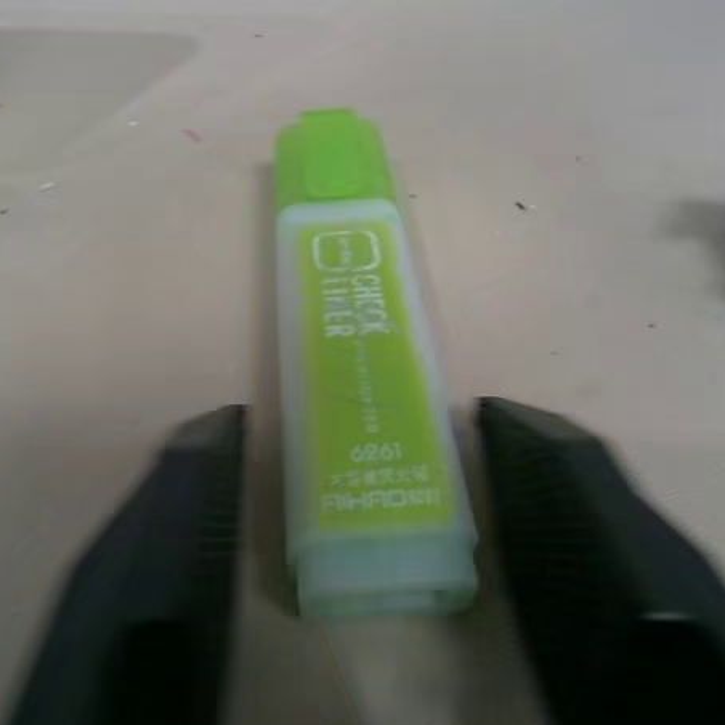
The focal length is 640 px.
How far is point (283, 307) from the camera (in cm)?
11.3
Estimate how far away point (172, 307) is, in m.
0.135
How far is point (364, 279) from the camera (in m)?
0.114
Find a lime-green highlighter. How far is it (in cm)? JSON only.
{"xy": [380, 533], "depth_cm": 8.2}
